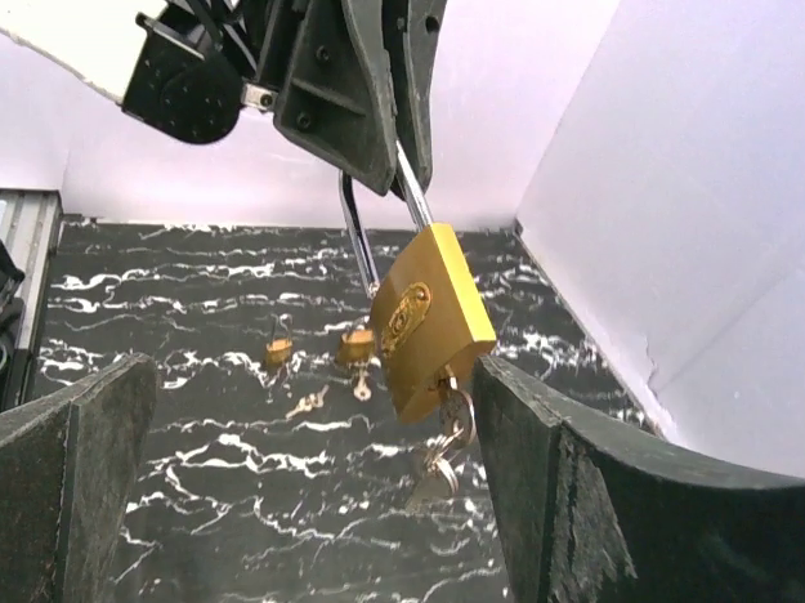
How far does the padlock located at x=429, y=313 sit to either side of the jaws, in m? Estimate: 0.036 m right.
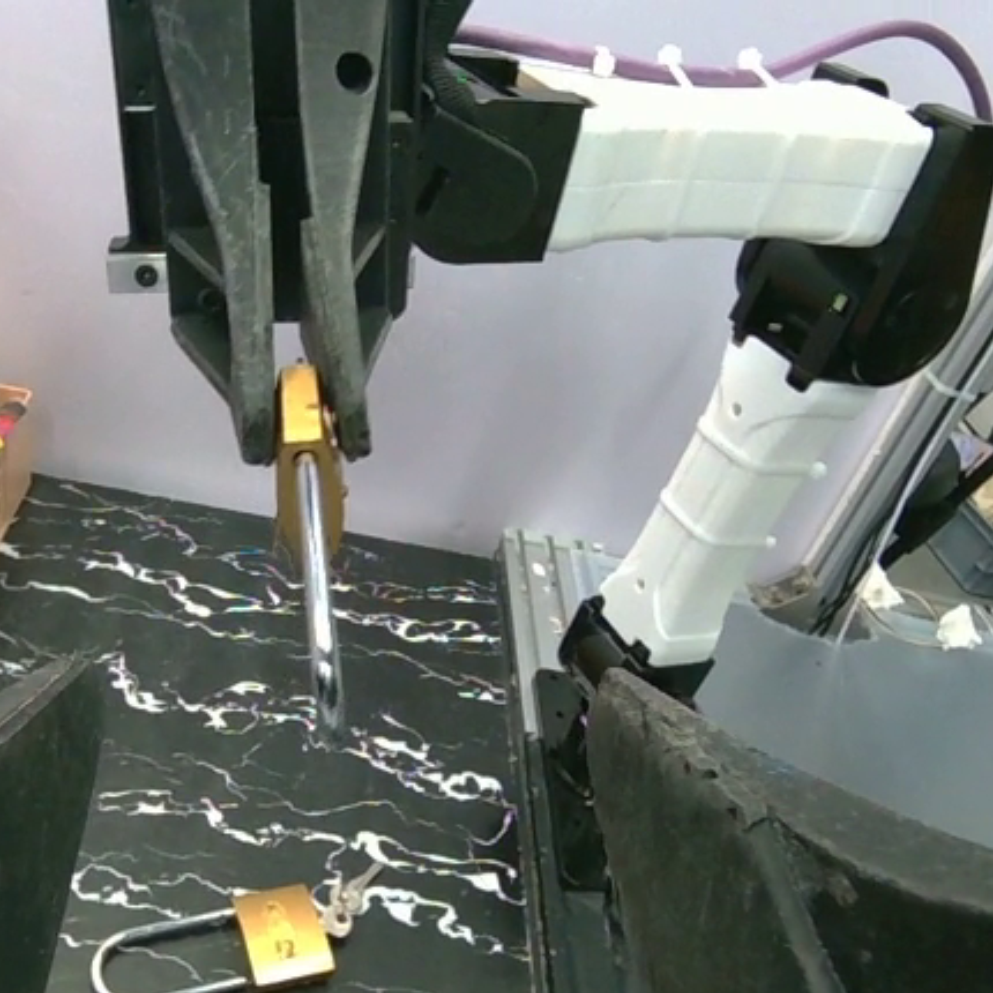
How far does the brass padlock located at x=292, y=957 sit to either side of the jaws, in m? Estimate: 0.030 m left.
